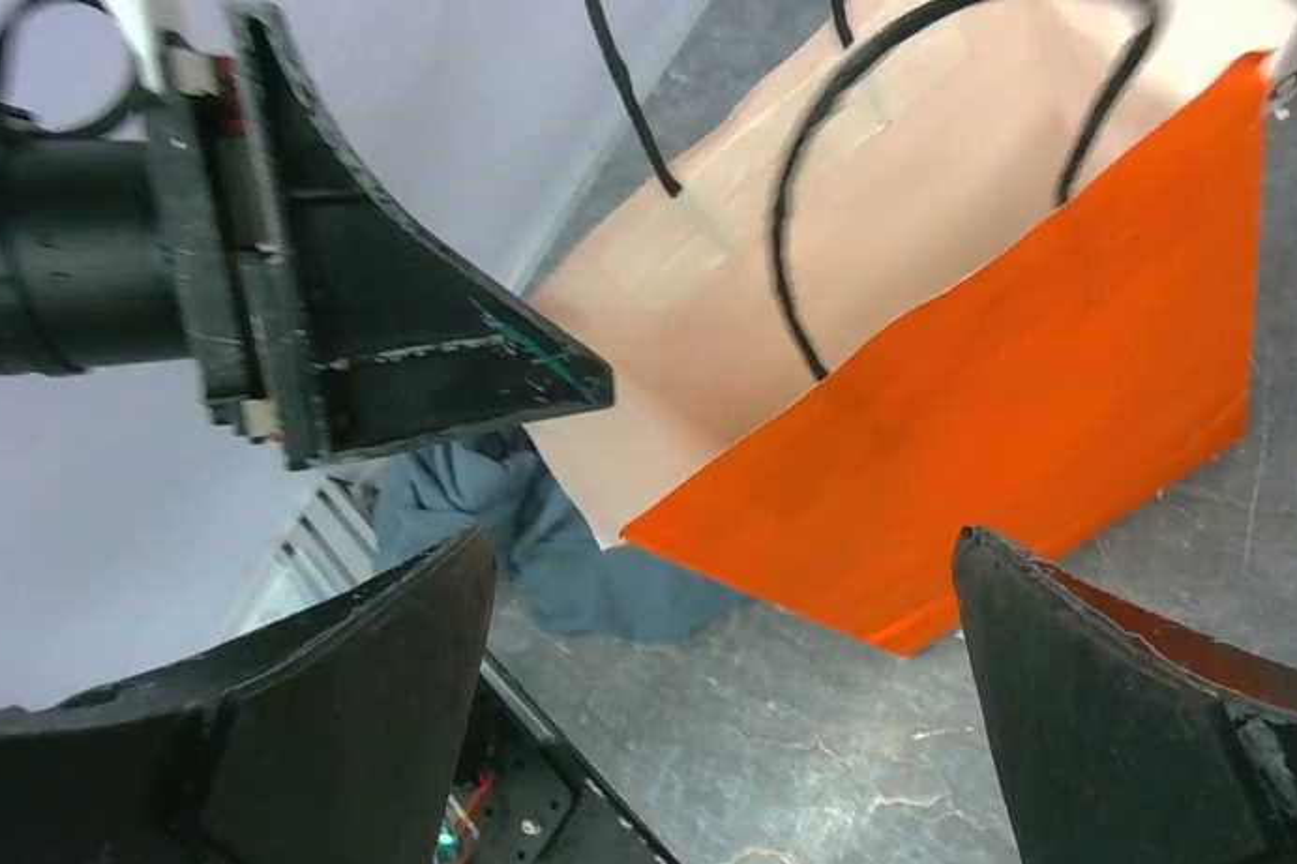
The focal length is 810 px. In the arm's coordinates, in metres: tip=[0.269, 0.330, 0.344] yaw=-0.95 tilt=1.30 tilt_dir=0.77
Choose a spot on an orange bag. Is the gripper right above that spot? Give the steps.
Orange bag: pixel (1041, 392)
Going straight down, the gripper lands at: (1019, 689)
Gap right in the picture ≈ 0.047 m
Gap up in the picture ≈ 0.083 m
Picture right, in the arm's axes = (cos(yaw), sin(yaw)) = (cos(-0.95), sin(-0.95)) = (0.582, -0.813)
Picture up, in the arm's axes = (-sin(yaw), cos(yaw)) = (0.813, 0.582)
Move = gap right * picture right + gap up * picture up = 0.047 * (0.582, -0.813) + 0.083 * (0.813, 0.582) = (0.095, 0.010) m
Goal = tip + move = (0.269, 0.330) + (0.095, 0.010) = (0.364, 0.340) m
Distance to move = sqrt(0.095^2 + 0.010^2) = 0.096 m
Lined up (within 0.02 m)? 0.096 >= 0.02, so no
